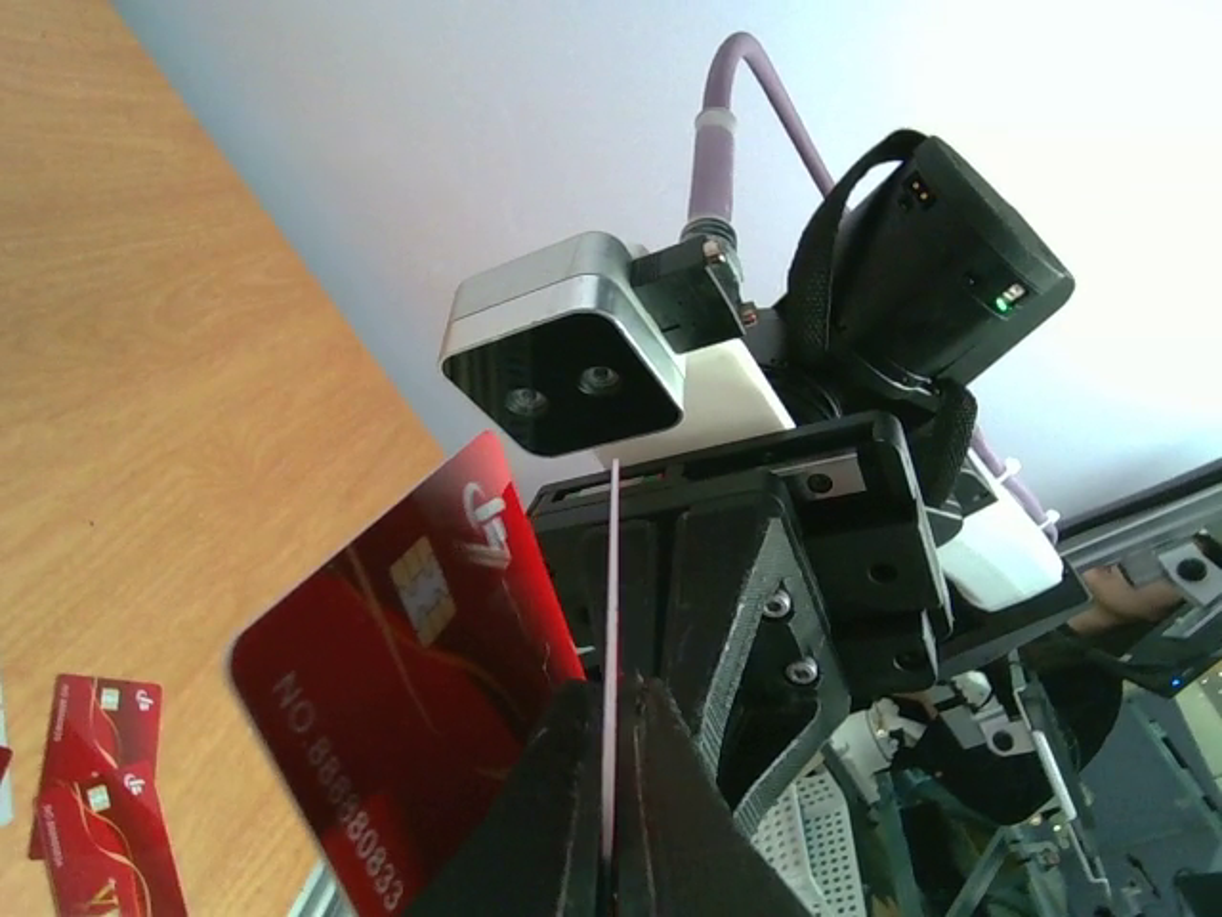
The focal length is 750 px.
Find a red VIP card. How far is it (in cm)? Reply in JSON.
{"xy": [104, 726], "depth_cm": 37.9}
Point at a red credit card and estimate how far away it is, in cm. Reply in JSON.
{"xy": [100, 826], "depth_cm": 35.7}
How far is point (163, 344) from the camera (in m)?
0.528
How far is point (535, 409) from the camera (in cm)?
16.3
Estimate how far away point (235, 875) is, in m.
0.400
